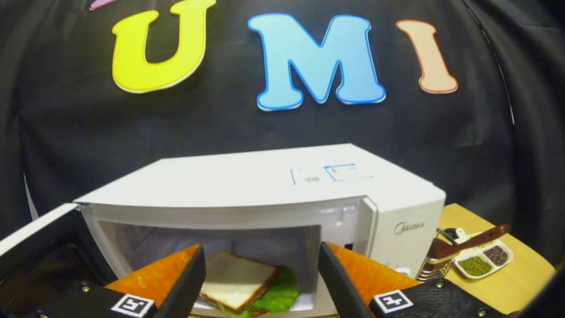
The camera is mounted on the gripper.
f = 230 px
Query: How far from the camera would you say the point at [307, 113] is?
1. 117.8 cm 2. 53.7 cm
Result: 2
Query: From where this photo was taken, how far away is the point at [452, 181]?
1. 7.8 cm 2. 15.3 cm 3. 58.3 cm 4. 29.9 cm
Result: 3
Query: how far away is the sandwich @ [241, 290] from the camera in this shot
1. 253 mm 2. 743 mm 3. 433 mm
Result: 1
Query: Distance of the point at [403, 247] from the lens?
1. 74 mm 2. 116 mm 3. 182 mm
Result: 3
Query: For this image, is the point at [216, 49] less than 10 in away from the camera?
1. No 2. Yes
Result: 1
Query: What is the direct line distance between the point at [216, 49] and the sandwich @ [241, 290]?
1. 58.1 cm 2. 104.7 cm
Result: 1
